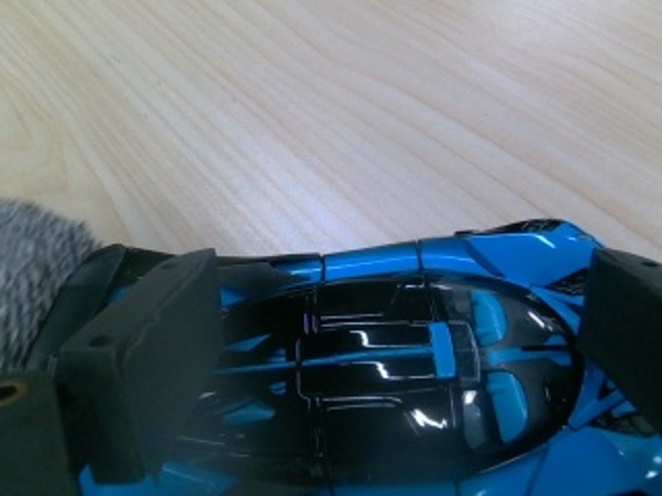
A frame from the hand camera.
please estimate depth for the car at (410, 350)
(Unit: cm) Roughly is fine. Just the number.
9
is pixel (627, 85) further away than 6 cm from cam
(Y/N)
Y
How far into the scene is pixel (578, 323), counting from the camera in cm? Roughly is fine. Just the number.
10
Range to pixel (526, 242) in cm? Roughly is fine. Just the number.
11
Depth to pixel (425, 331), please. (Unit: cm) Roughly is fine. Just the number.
9
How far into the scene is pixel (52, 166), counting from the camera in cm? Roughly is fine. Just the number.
17
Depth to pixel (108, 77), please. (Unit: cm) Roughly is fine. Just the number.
19
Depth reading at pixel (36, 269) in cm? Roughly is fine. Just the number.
9
